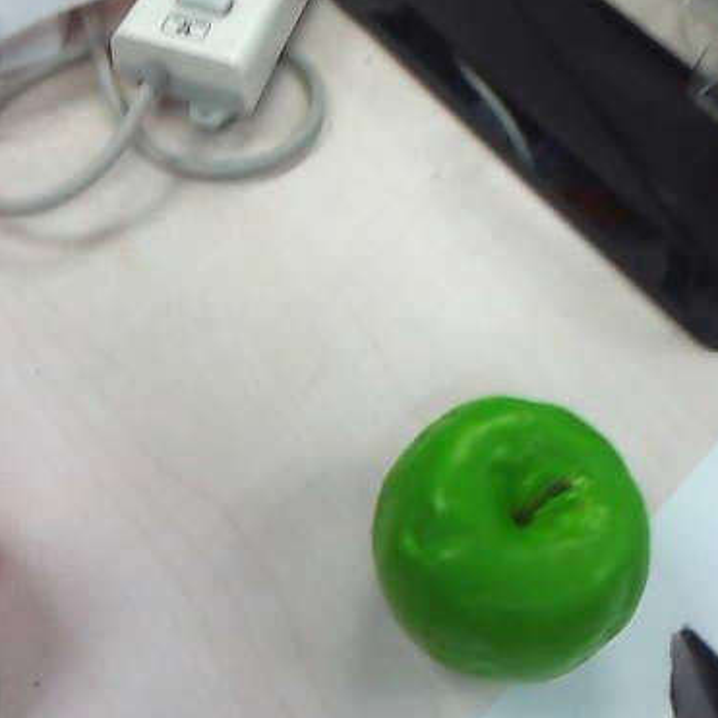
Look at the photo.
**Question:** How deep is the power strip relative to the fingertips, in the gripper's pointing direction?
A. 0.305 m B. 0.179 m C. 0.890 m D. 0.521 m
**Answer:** A

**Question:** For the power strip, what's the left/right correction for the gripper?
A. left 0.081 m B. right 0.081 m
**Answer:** A

